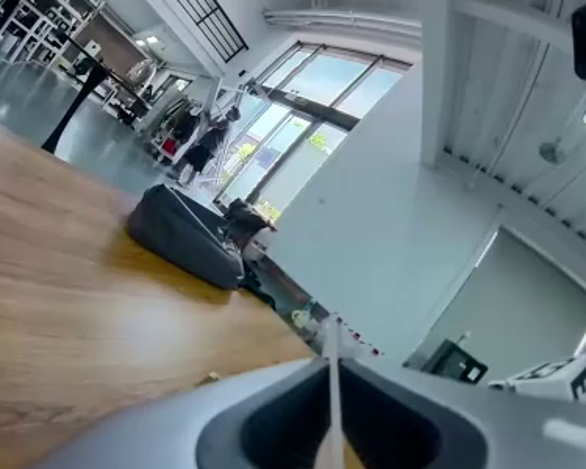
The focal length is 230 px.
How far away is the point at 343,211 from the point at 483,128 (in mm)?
1875

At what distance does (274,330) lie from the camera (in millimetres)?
593

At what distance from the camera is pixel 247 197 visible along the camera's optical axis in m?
4.129

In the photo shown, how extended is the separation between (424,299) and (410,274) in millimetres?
320

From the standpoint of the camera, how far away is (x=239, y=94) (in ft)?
15.234

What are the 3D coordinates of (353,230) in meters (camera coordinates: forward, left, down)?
(2.835, -0.750, -0.051)

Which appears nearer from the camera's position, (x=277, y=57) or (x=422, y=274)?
(x=422, y=274)

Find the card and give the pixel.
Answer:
(336, 444)

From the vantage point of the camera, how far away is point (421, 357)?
218.1 cm

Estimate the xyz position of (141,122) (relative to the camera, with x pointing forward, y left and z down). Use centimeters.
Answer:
(467.2, 342.9, -247.5)

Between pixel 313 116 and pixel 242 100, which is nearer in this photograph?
pixel 313 116

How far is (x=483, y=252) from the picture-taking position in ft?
6.959

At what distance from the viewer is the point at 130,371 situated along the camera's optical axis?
23.0 cm

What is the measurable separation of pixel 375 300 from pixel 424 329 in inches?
24.26

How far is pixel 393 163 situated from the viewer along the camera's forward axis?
287.8 centimetres

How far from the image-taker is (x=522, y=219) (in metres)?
1.977

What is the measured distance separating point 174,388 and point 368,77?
4.920 metres
